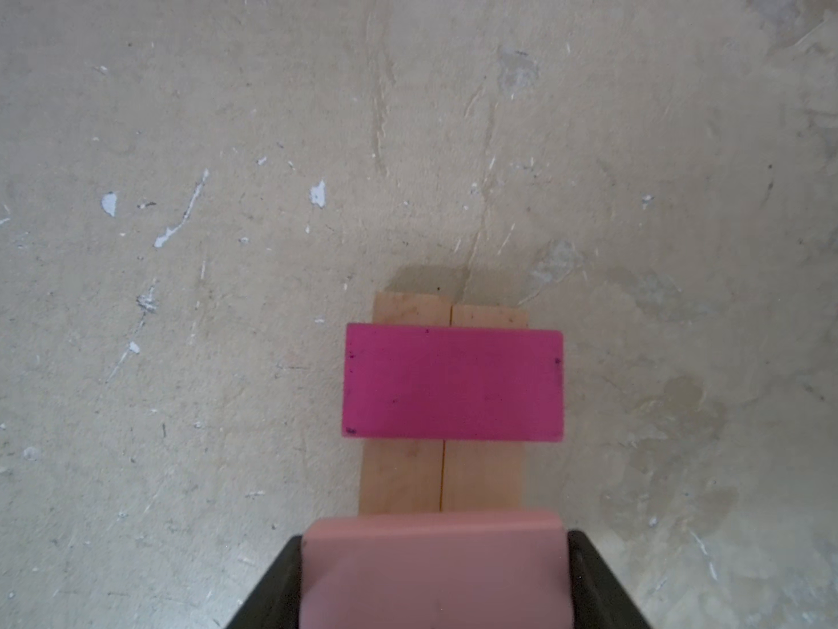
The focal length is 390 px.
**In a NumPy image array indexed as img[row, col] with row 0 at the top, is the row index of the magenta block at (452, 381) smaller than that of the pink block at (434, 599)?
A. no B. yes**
B

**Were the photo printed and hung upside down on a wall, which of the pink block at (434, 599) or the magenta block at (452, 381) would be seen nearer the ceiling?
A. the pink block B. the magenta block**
A

